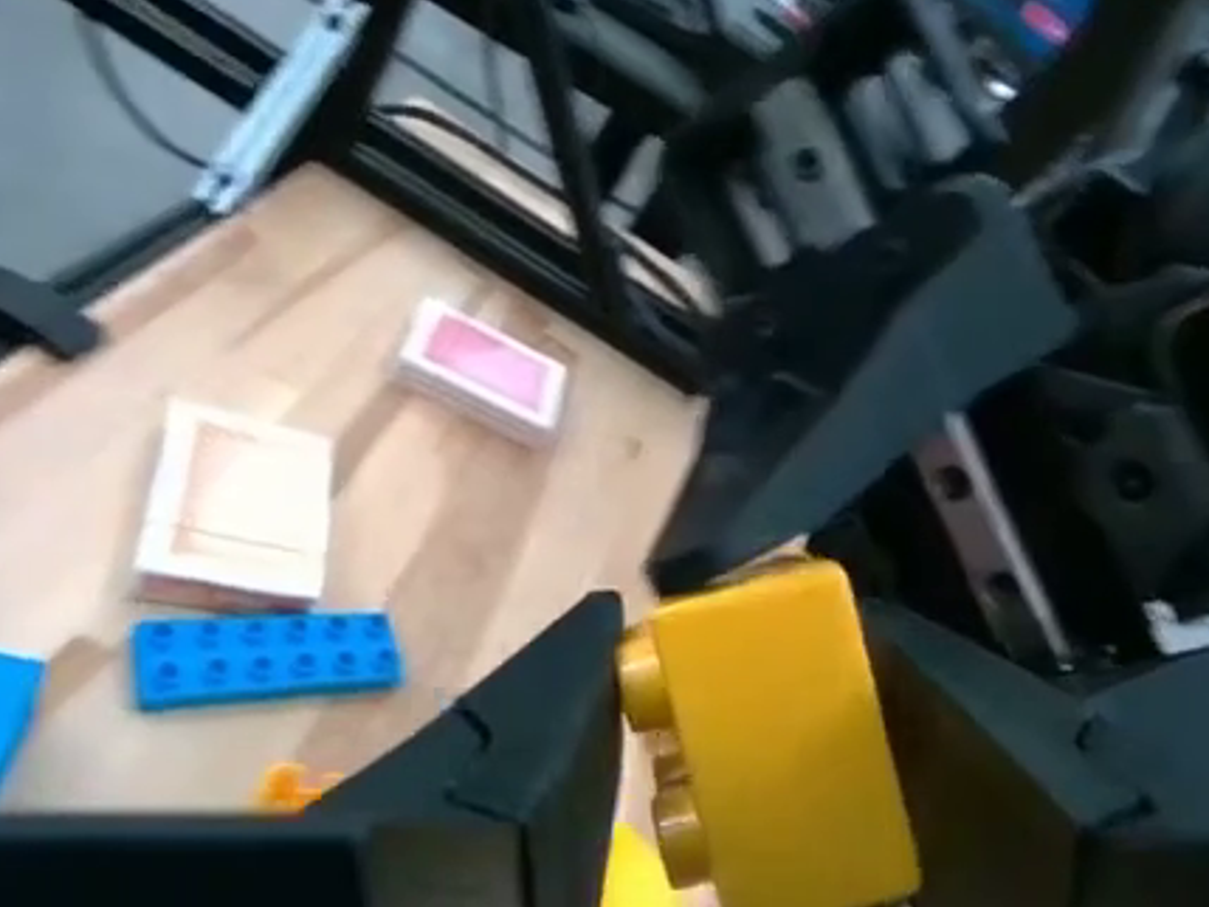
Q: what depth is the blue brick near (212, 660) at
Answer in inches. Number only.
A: 13.0
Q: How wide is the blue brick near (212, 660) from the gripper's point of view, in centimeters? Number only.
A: 3.0
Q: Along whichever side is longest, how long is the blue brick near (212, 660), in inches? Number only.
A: 3.7
